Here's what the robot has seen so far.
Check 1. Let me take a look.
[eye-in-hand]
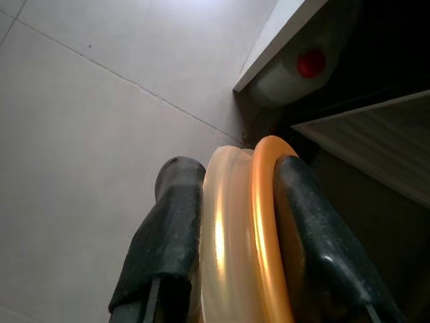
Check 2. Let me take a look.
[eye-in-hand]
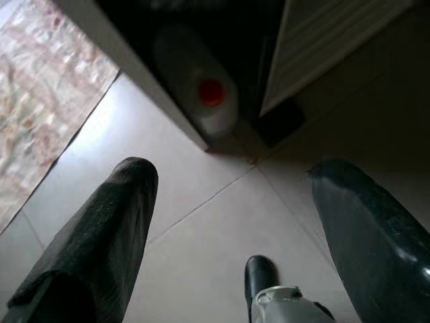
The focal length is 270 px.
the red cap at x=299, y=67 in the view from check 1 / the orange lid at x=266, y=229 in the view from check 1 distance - 409 mm.
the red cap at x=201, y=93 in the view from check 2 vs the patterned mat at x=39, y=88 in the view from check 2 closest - The red cap.
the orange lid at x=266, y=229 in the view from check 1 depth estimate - 67 mm.
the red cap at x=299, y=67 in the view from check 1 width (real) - 41 mm.
